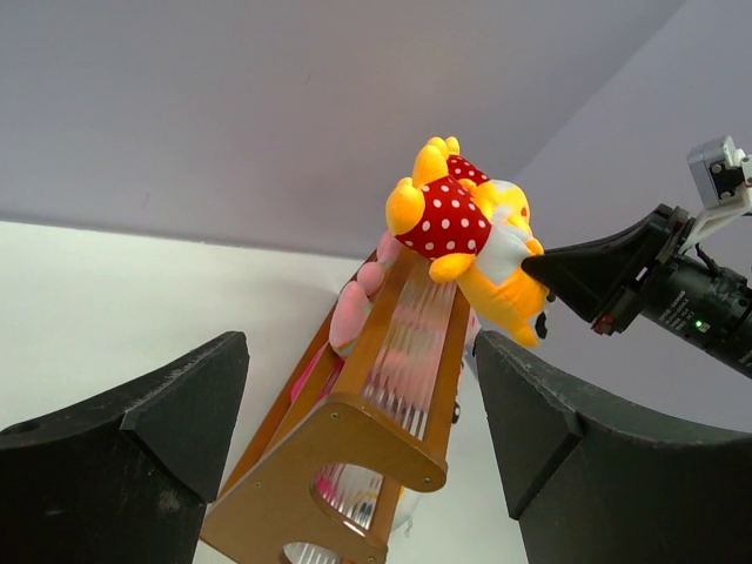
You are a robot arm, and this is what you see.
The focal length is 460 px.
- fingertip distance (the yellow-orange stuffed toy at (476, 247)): 0.28 metres
